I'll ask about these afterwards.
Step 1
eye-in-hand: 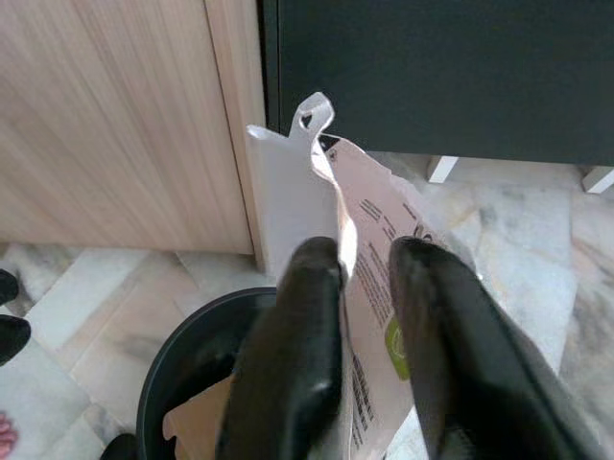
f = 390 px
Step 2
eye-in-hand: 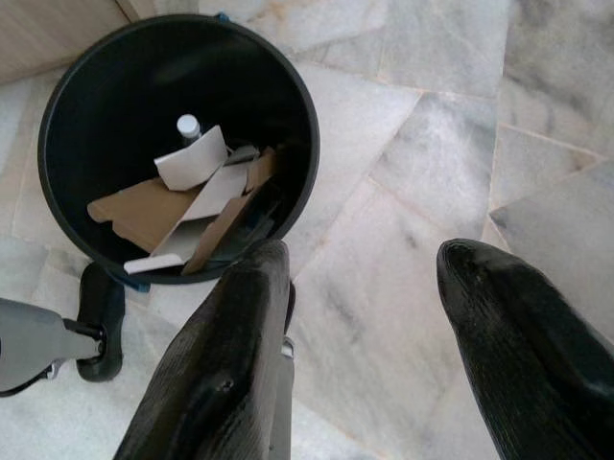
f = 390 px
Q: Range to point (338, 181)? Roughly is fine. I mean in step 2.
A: 69 cm
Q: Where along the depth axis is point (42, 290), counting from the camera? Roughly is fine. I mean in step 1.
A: 82 cm
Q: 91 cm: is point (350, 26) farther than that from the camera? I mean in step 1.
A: No
